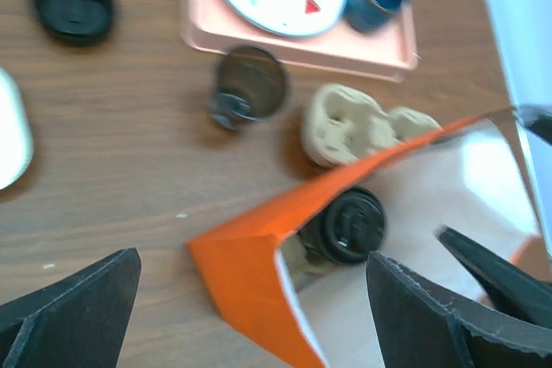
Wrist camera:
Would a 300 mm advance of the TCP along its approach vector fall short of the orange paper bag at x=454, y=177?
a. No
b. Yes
a
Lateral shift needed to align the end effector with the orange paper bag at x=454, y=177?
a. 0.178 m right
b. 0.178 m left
a
